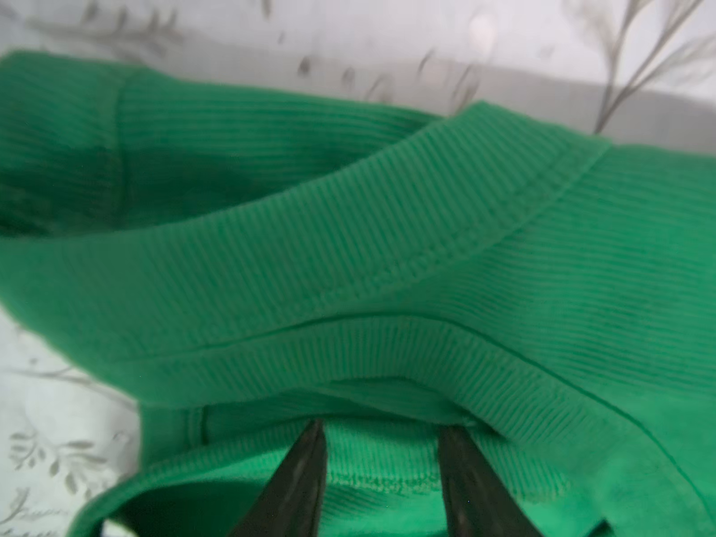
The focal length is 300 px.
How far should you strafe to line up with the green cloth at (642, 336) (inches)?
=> right: 2.6 inches
